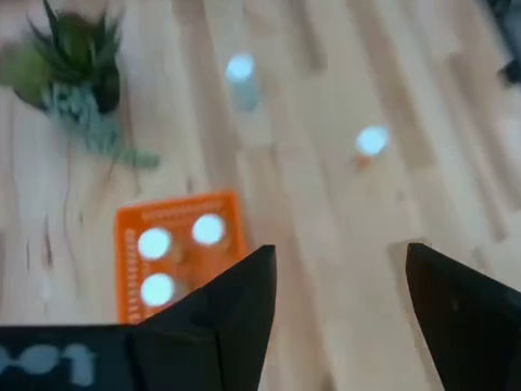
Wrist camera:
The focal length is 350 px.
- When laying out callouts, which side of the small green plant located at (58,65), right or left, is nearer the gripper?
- Right.
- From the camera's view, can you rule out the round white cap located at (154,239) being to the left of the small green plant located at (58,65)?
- Yes.
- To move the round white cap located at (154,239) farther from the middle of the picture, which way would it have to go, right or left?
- Left.
